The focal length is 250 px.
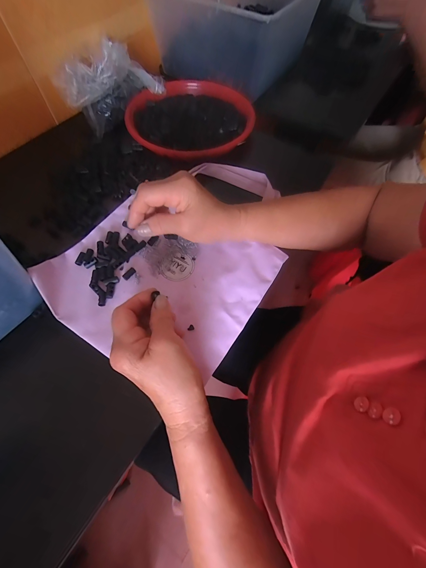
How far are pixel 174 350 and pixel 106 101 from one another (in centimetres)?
47.8

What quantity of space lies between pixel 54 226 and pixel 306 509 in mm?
442

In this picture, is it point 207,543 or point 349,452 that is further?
point 207,543

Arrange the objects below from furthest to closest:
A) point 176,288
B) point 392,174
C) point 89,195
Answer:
1. point 392,174
2. point 89,195
3. point 176,288

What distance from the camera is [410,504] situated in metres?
0.143

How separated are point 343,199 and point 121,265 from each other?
1.024 ft

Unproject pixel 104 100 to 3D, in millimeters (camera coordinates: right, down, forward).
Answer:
(-194, -330, 448)

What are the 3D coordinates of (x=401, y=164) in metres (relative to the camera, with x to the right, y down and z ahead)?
(0.545, -0.346, 0.725)

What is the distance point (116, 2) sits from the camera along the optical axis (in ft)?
1.570

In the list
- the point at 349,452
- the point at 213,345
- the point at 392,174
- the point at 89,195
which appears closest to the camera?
the point at 349,452

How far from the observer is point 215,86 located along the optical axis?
51.1 cm

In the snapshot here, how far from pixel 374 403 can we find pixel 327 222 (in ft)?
0.708

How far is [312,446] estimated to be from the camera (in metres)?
0.210

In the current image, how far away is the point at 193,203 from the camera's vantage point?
0.265 meters

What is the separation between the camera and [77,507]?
1.451ft

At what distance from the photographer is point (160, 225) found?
11.30 inches

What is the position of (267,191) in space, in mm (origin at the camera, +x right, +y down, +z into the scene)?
(89, -152, 408)

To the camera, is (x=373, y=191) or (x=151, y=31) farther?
(x=151, y=31)

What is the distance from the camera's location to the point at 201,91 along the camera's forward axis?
51.9cm

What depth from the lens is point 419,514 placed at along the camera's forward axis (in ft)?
0.451

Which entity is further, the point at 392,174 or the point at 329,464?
the point at 392,174

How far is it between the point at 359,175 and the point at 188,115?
537mm

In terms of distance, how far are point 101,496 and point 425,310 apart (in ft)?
2.008
